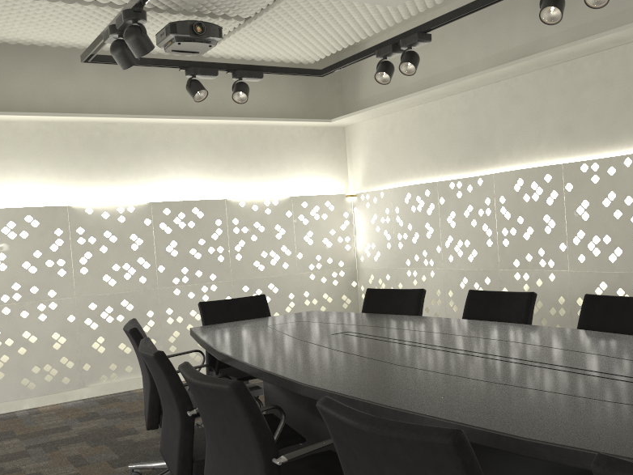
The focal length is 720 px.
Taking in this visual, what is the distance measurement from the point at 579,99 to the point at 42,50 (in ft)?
12.2

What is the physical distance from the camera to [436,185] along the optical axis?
532 centimetres

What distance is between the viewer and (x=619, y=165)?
3.94m

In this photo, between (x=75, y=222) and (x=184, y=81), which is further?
(x=184, y=81)

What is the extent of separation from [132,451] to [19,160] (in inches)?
94.1

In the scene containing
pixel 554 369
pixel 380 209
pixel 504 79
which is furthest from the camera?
pixel 380 209

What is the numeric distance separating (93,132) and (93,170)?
0.28m

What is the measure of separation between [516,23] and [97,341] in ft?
12.1

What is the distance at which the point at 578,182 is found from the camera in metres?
4.19

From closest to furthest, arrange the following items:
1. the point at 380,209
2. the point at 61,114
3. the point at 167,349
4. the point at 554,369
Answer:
the point at 554,369 → the point at 61,114 → the point at 167,349 → the point at 380,209

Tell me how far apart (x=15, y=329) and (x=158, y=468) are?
214 cm

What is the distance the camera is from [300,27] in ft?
16.1

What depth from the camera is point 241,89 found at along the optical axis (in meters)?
4.16

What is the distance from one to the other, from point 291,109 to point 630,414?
499 centimetres

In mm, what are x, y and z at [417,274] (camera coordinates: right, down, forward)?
(796, 294, 5627)

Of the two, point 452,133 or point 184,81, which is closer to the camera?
point 452,133

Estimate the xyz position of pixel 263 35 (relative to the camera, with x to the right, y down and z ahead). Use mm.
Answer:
(-369, -1417, 5090)

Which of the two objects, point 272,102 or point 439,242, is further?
point 272,102

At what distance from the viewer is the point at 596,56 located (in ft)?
13.4

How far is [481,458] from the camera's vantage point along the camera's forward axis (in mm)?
1945

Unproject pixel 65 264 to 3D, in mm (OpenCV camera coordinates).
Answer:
(-1768, 190, 5155)

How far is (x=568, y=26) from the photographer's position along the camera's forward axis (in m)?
4.26

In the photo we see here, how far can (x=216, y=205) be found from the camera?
5.71 metres
